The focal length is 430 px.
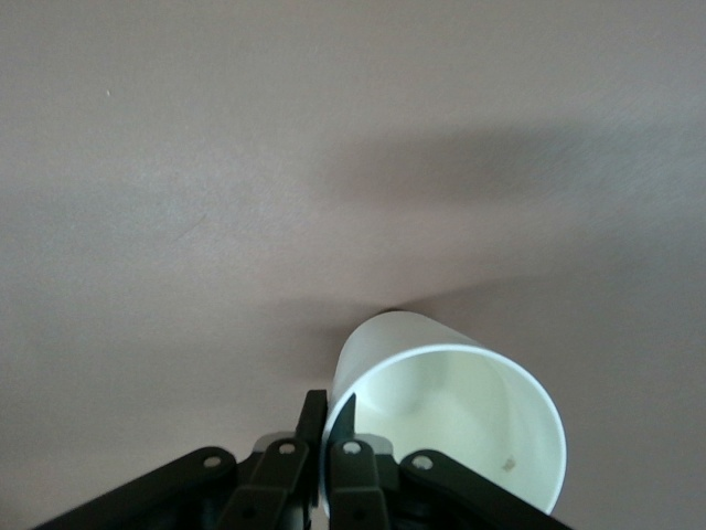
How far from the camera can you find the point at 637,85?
0.19 meters

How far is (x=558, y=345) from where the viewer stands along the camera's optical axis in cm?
20.8

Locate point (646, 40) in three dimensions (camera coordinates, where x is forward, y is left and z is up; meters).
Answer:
(0.182, -0.125, 0.098)

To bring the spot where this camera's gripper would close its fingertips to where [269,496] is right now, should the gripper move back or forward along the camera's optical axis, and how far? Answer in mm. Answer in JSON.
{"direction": "back", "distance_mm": 73}

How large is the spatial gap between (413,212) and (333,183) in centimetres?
3.9

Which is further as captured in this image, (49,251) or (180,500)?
(49,251)

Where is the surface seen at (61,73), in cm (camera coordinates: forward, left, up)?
(19.6, 13.7, 9.1)

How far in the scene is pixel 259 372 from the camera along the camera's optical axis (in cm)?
21.9

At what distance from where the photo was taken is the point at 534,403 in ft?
0.49

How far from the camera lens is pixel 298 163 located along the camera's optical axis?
0.652 feet

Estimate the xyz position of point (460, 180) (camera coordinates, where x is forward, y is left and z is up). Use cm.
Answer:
(19.7, -4.8, 4.1)

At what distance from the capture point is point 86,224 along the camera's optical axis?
20.9 centimetres

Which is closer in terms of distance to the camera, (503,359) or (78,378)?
(503,359)

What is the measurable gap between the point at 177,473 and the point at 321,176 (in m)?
0.14

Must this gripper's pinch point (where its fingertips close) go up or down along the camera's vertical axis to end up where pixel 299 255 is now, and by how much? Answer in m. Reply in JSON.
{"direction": "up", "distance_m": 0.069}

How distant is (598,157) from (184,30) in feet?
0.64

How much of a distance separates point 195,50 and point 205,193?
6.4 cm

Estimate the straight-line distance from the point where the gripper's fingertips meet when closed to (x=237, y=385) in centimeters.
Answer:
7.6

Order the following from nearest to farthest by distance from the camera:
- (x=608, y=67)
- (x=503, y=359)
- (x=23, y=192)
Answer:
(x=503, y=359) < (x=608, y=67) < (x=23, y=192)

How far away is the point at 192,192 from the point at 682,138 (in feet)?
0.74

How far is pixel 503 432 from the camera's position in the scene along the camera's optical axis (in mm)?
168

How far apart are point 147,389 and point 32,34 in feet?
0.58

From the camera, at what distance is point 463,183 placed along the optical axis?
0.645 ft

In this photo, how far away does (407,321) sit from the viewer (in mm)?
184

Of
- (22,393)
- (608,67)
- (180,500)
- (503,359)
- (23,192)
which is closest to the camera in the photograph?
(180,500)

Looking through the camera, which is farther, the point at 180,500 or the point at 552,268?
the point at 552,268

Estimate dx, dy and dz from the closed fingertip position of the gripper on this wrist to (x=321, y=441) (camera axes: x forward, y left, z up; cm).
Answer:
(-3.1, 0.1, 0.9)
